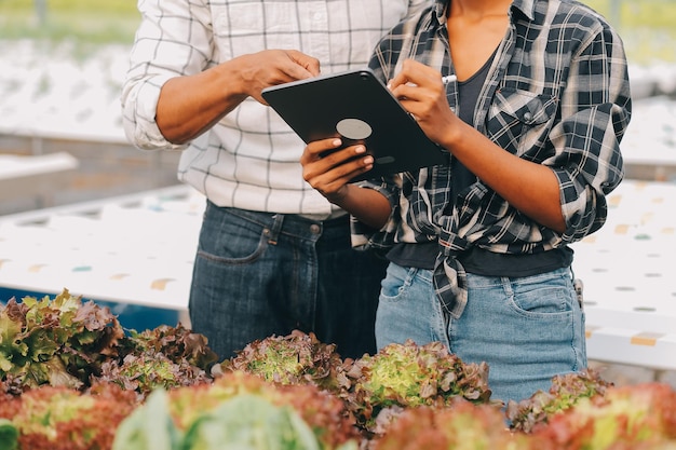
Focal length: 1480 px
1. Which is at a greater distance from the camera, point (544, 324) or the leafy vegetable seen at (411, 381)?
point (544, 324)
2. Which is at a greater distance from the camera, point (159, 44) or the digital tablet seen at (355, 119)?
point (159, 44)
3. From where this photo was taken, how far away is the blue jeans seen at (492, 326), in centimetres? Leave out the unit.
242.5
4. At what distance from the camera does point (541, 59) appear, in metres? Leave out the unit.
2.404
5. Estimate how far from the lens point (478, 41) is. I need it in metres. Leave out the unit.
2.484
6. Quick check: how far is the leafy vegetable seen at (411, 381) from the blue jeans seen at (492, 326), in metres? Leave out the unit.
0.464
